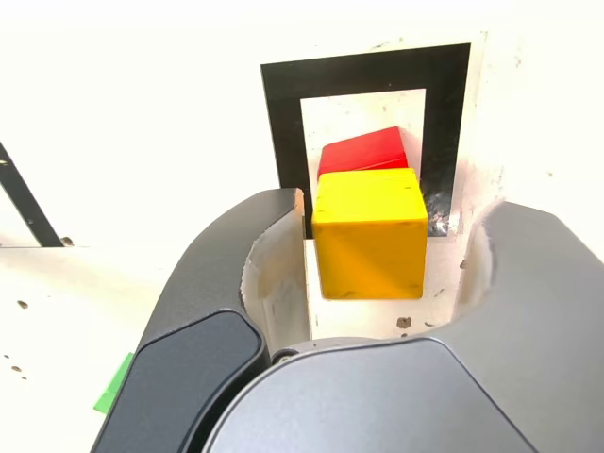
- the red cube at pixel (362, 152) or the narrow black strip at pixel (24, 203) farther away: The narrow black strip
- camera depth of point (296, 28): 0.17 meters
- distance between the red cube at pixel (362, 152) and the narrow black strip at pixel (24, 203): 0.23 meters
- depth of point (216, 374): 0.06 meters
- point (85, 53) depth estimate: 0.19 meters
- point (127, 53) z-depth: 0.19 meters
